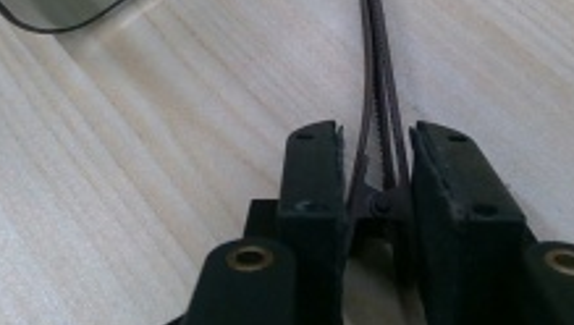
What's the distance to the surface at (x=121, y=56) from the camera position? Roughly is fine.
The surface at (x=121, y=56) sits about 0.13 meters away.

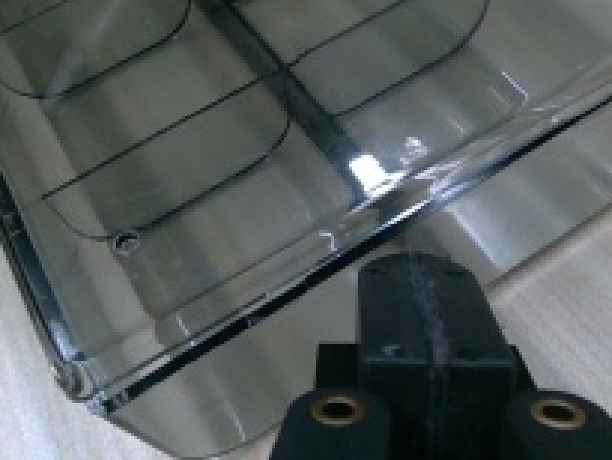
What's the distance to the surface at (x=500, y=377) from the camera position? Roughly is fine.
The surface at (x=500, y=377) sits about 0.07 meters away.

